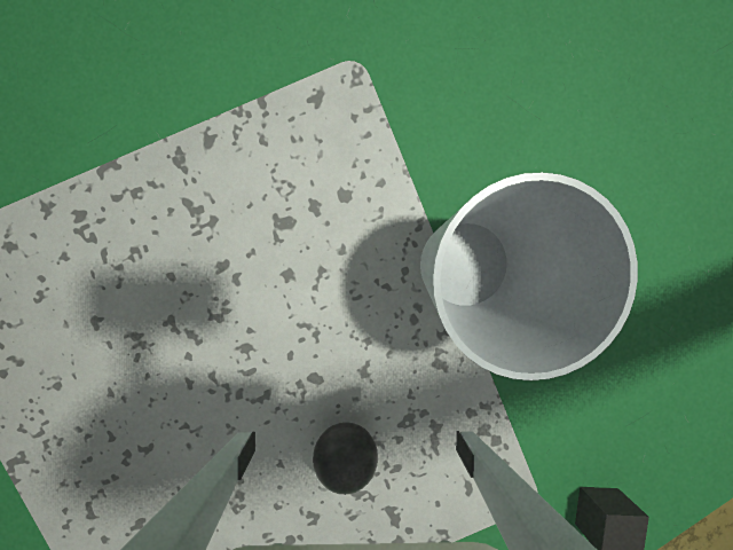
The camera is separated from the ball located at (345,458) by 9.0 inches.
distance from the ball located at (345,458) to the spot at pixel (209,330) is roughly 4.9 inches
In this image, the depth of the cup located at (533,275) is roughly 9.0 inches.
